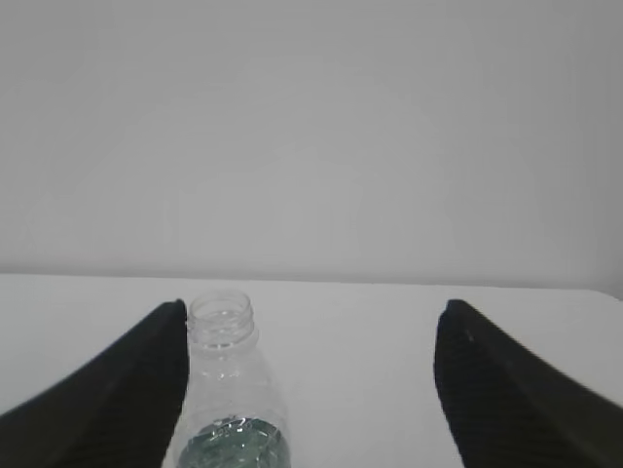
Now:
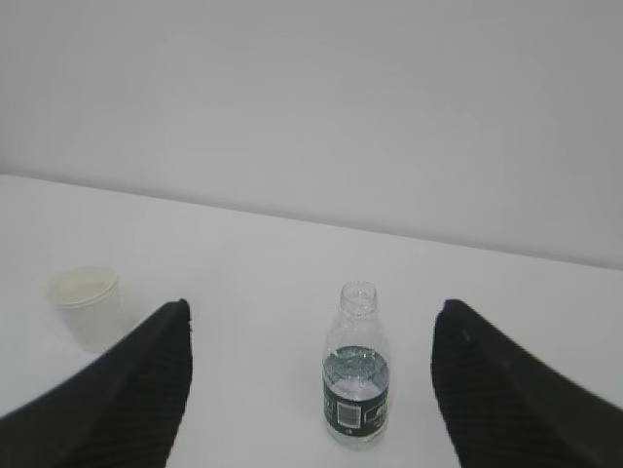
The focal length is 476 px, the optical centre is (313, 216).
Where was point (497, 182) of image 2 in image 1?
[403, 201]
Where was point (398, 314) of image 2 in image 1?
[307, 378]
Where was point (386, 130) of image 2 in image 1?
[265, 150]
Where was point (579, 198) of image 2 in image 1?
[495, 208]
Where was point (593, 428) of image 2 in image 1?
on the gripper
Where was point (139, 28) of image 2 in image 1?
out of view
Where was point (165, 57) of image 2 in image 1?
out of view
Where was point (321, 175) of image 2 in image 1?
[192, 221]
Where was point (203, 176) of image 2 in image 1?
[32, 244]
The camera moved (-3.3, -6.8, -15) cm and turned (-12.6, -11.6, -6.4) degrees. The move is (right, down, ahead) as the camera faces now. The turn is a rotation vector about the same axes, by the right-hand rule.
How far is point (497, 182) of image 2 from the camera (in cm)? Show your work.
Same point in image 1: (403, 201)
Lens distortion: small
Corrected for the turn = (403, 201) rotated by (12.6, 11.6, 6.4) degrees = (520, 106)
Parallax in y = 106 - 182 = -76 px
Pixels from centre = 106 - 216 = -110 px
Depth = (focal length * move down - pixels from centre * move ahead) / parallax = (476 * (-6.8) - (-110) * (-15)) / (-76) = (-3236.8 - 1650) / (-76) = -4886.8 / (-76) = 64.3 cm
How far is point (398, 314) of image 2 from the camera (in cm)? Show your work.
Same point in image 1: (307, 378)
Lens distortion: small
Corrected for the turn = (307, 378) rotated by (12.6, 11.6, 6.4) degrees = (391, 273)
Parallax in y = 273 - 314 = -41 px
Pixels from centre = 273 - 216 = 57 px
Depth = (focal length * move down - pixels from centre * move ahead) / parallax = (476 * (-6.8) - 57 * (-15)) / (-41) = (-3236.8 - (-855)) / (-41) = -2381.8 / (-41) = 58.1 cm
